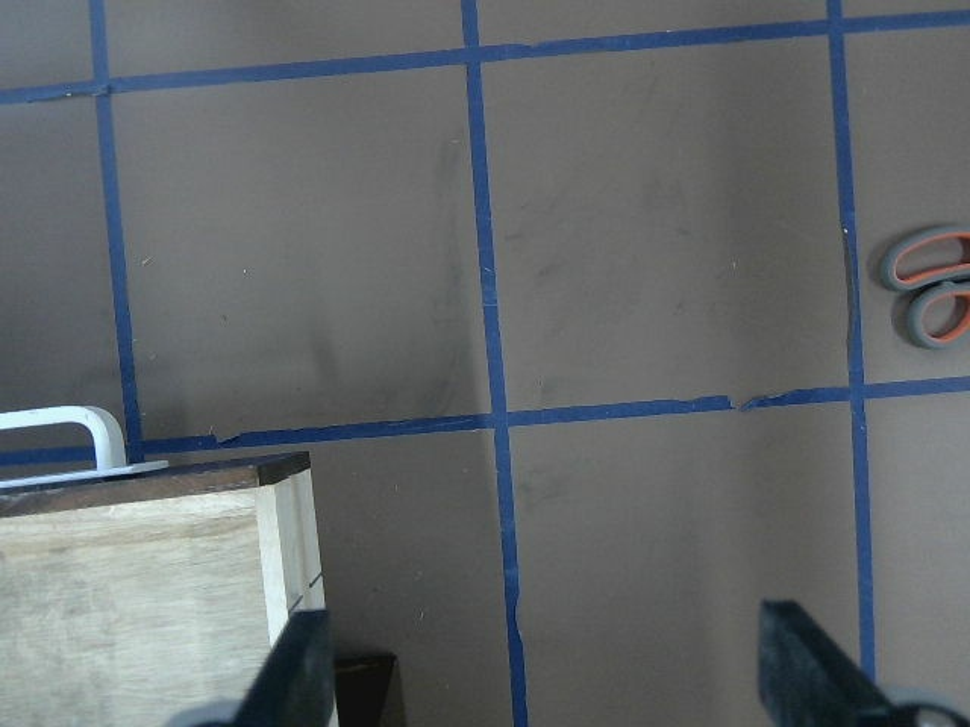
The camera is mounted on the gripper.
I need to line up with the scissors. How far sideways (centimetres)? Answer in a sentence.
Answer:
The lateral shift required before the jaws line up with the scissors is 28.3 cm right.
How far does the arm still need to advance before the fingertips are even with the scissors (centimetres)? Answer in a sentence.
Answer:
The gripper's remaining advance to be level with the scissors is 31.1 cm.
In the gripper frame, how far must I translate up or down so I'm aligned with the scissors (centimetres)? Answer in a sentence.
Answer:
The up/down offset of the scissors from the tool axis, in the gripper frame, is 8.2 cm up.
